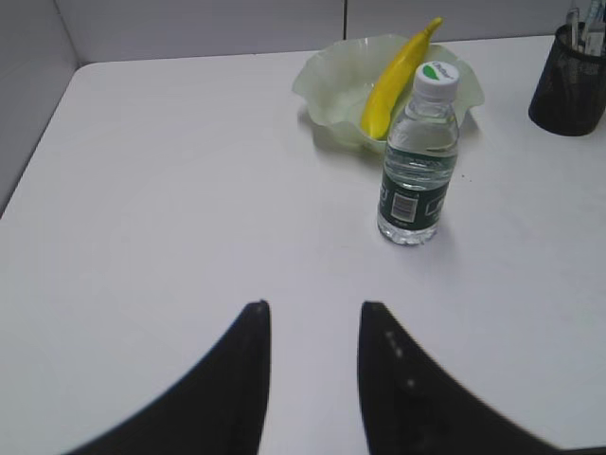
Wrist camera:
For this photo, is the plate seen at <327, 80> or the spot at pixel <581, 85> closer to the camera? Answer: The spot at pixel <581, 85>
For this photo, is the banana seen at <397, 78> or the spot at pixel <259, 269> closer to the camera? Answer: The spot at pixel <259, 269>
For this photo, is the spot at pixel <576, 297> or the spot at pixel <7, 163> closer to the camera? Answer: The spot at pixel <576, 297>
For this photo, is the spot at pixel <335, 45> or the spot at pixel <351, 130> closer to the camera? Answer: The spot at pixel <351, 130>
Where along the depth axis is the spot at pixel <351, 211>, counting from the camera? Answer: About 48.0 cm
